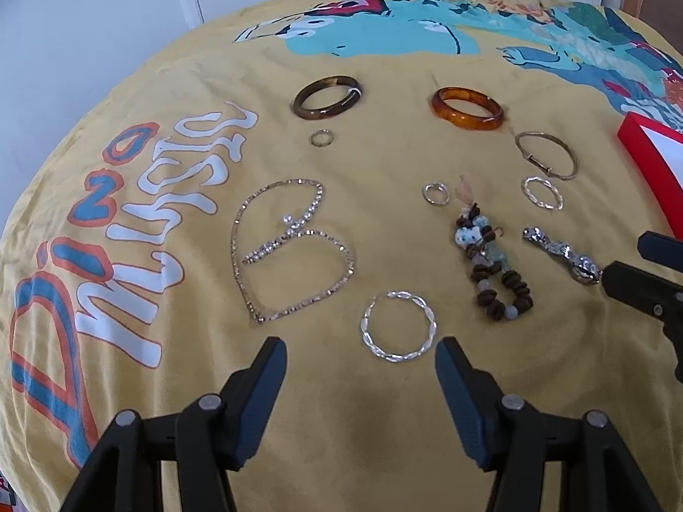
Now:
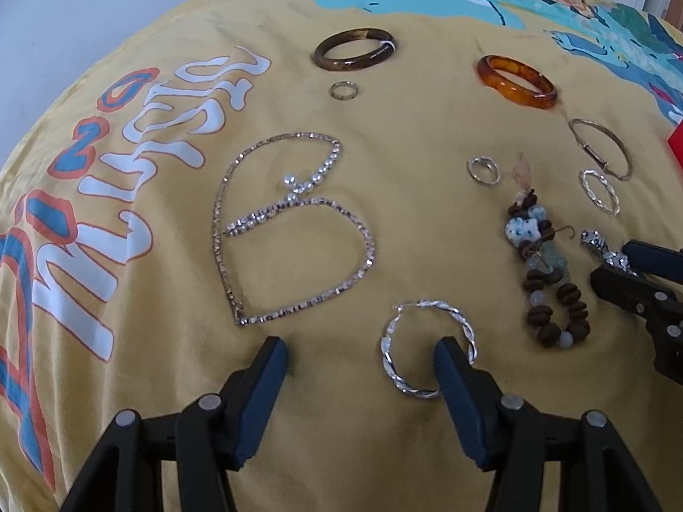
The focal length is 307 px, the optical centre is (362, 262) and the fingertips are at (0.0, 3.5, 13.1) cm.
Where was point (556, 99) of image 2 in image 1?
[502, 118]
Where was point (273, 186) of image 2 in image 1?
[275, 224]
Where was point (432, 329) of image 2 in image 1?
[400, 312]
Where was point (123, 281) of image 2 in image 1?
[164, 304]
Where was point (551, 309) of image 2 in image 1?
[495, 291]
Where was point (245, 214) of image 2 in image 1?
[256, 247]
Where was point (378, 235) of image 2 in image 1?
[355, 251]
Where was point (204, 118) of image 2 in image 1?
[211, 172]
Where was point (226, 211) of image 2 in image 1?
[240, 245]
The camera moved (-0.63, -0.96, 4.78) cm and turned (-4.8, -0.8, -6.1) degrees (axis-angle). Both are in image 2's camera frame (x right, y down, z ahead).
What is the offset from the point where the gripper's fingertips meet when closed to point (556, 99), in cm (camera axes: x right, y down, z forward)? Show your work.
Match in image 1: (502, 118)
Lens distortion: too large to triangulate
Depth by eye ≈ 19.7 cm
Right of the camera ≈ 16.7 cm
Down from the camera ≈ -14.0 cm
Offset = (right, down, depth) - fingertips = (16.7, -14.0, 19.7) - (0.0, 3.5, 13.1) = (16.7, -17.5, 6.6) cm
Between the fingers? no
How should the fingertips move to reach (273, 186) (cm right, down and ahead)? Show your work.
Match in image 1: (275, 224)
Lens distortion: too large to triangulate
Depth by eye ≈ 14.9 cm
Right of the camera ≈ -4.5 cm
Down from the camera ≈ -3.9 cm
Offset = (right, down, depth) - fingertips = (-4.5, -3.9, 14.9) - (0.0, 3.5, 13.1) = (-4.5, -7.4, 1.8) cm
Between the fingers? no
